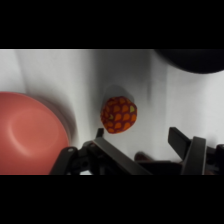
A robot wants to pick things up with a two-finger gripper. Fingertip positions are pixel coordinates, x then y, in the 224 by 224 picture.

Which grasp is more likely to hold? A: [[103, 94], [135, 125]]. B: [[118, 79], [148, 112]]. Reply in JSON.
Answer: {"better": "A", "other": "slips"}

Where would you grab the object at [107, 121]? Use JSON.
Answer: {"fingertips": [[95, 120], [140, 104]]}

